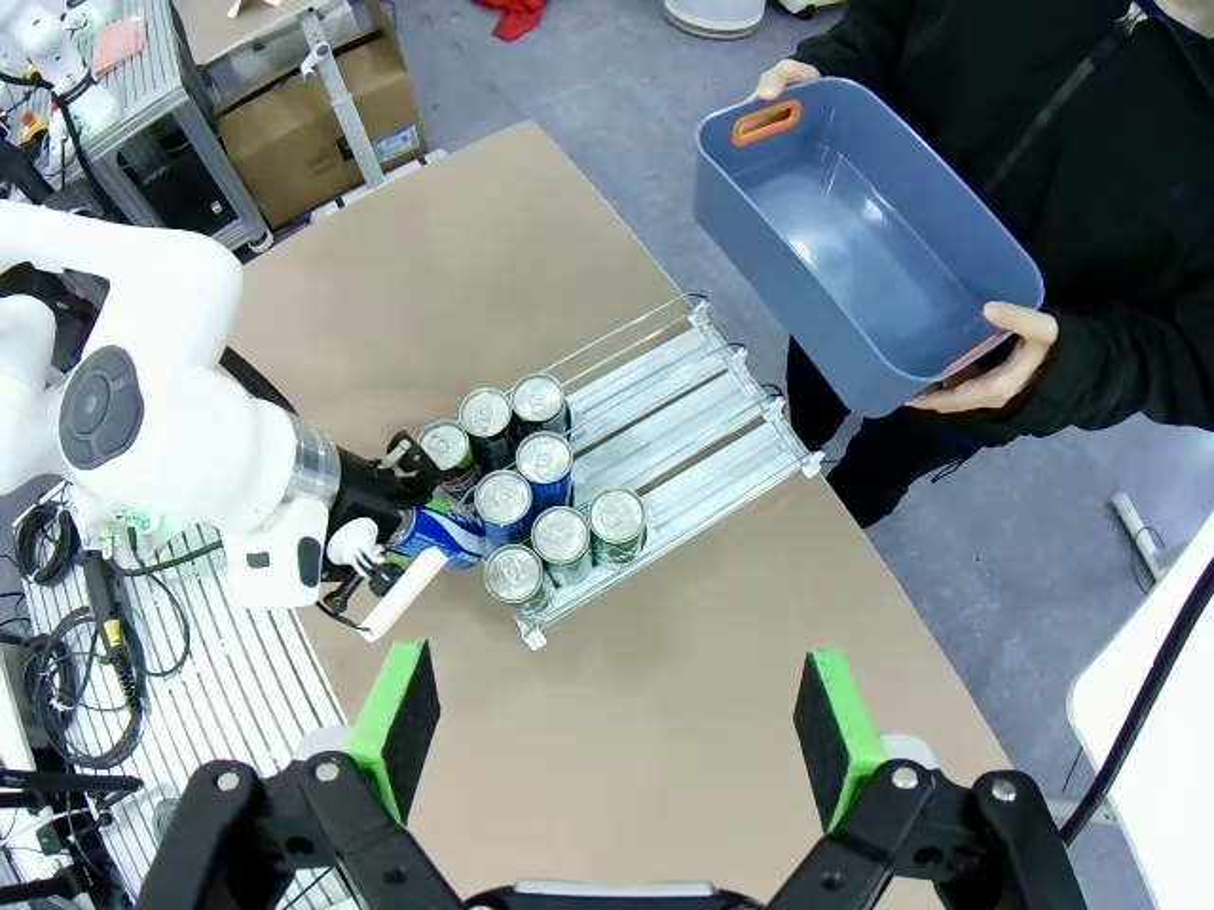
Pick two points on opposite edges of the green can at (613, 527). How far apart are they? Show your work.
Physical size ≈ 4.8 cm
Endpoints: (590, 527), (645, 527)
Apparent size = 645 − 590 = 55 px
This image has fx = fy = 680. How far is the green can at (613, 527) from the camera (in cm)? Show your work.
Depth = focal length × physical size ÷ apparent size = 680 × 4.8 ÷ 55 = 59.3 cm
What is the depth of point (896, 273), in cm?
56.8
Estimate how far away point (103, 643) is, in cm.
78.2
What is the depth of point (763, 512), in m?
0.741
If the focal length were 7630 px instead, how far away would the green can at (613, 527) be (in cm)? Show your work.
Depth = focal length × physical size ÷ apparent size = 7630 × 4.8 ÷ 55 = 665.9 cm
